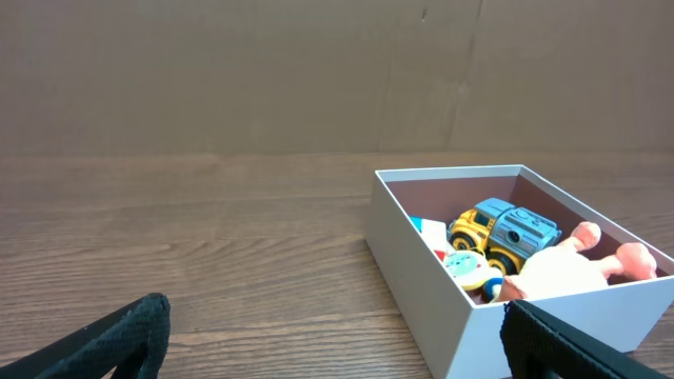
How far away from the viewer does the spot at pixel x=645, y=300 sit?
9.9 inches

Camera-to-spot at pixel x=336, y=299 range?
12.7 inches

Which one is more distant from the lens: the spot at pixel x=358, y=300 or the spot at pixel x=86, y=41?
the spot at pixel x=86, y=41

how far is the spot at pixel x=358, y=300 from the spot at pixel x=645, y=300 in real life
8.7 inches

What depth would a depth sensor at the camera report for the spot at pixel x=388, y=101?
23.6 inches

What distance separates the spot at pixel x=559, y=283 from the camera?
10.8 inches

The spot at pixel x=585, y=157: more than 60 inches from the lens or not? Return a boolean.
false

